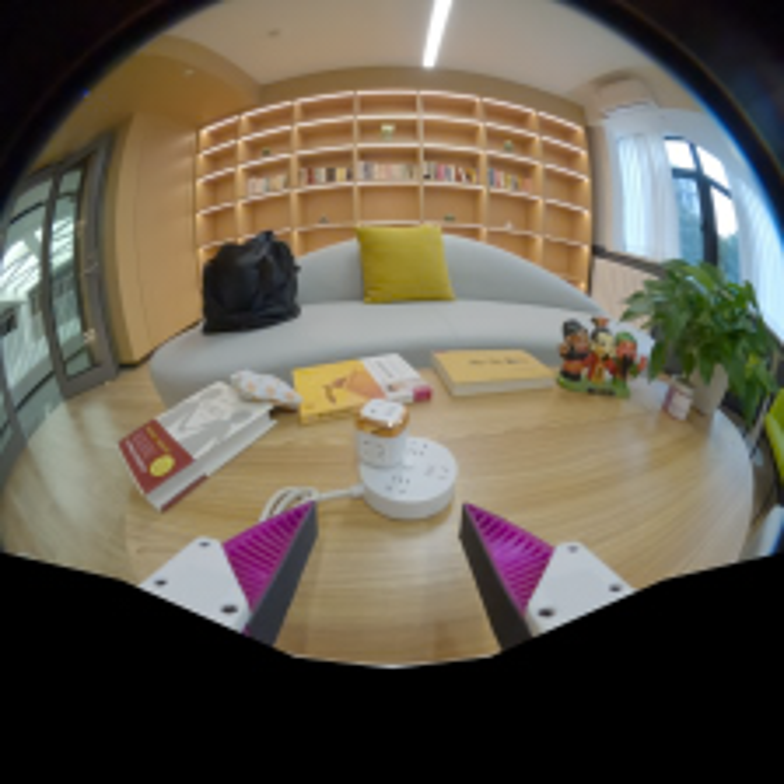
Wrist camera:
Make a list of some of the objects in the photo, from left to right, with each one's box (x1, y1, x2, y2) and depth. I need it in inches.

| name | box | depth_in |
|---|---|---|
| red and white book | [119, 382, 276, 511] | 11.3 |
| gray sofa | [150, 234, 602, 406] | 53.6 |
| wooden bookshelf | [196, 88, 592, 290] | 85.4 |
| black bag | [203, 231, 301, 332] | 35.1 |
| white patterned pouch | [231, 371, 301, 410] | 15.1 |
| yellow pillow | [357, 224, 455, 304] | 48.0 |
| small jar | [357, 399, 410, 469] | 10.5 |
| white round power strip | [360, 438, 458, 518] | 10.9 |
| tan book | [430, 350, 556, 396] | 19.7 |
| colorful figurine | [560, 318, 592, 388] | 18.5 |
| colorful figurine | [584, 318, 612, 392] | 18.7 |
| colorful figurine | [609, 332, 648, 399] | 18.1 |

